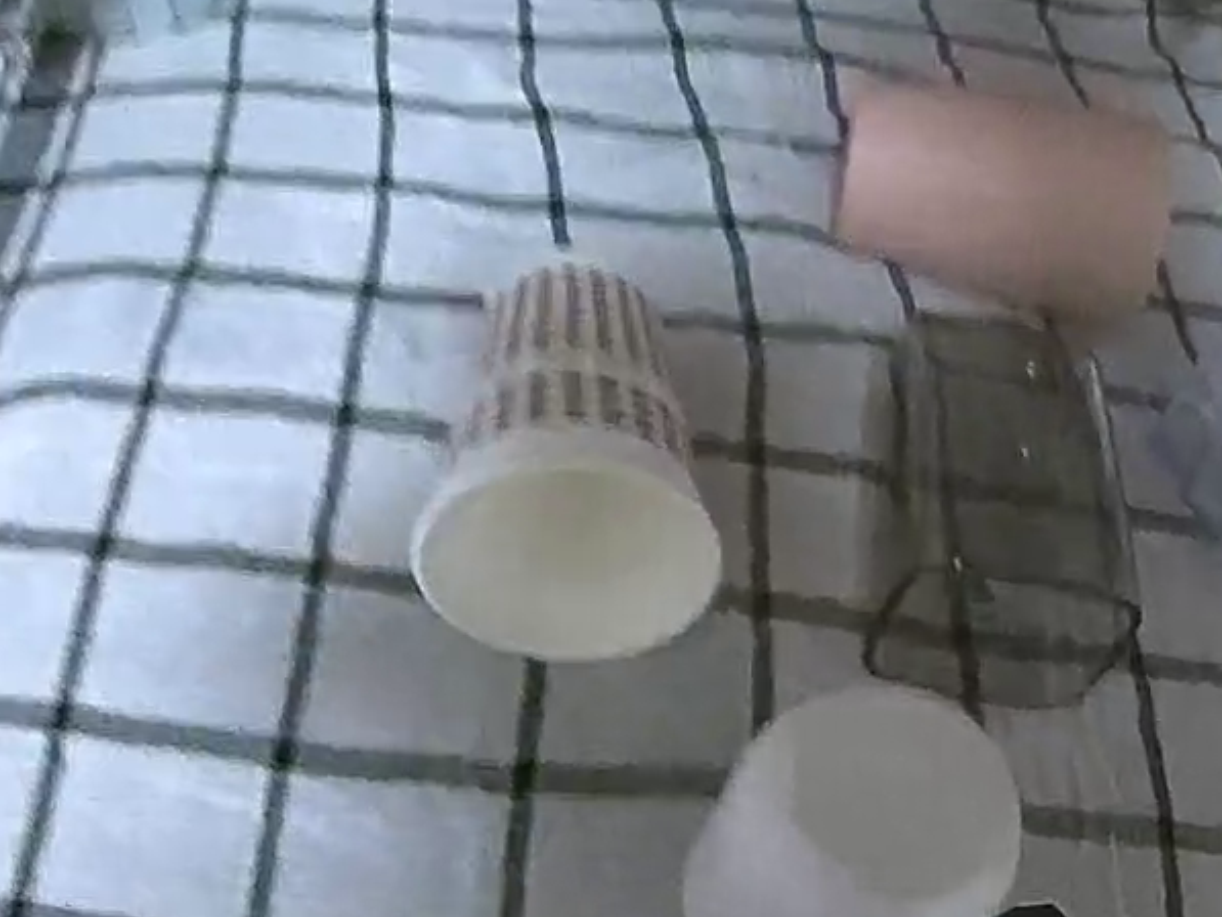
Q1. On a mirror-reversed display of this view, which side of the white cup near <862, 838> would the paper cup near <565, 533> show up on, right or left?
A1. right

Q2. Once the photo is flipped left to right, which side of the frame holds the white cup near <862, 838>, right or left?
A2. left

